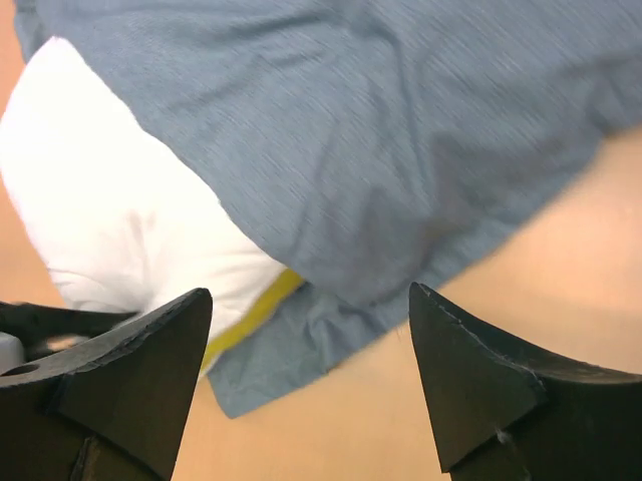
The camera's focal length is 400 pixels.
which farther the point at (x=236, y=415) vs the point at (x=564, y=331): the point at (x=236, y=415)
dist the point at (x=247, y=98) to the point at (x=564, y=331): 255 millimeters
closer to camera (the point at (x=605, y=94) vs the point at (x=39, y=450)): the point at (x=39, y=450)
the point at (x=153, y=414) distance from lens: 98 millimeters
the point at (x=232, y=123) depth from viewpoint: 256 millimeters
